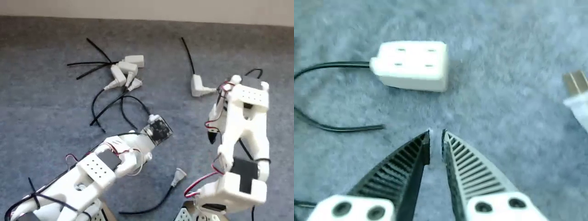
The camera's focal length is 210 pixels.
In this image, the depth of the white four-slot socket at 412,65 is roughly 144 millimeters.
Along the camera's viewing axis, the black lead at 332,65 is 171 millimeters out.
The camera sees the spot at pixel 523,43 at a depth of 154 millimeters.
As far as I can tell, the spot at pixel 358,103 is 170 millimeters from the camera.
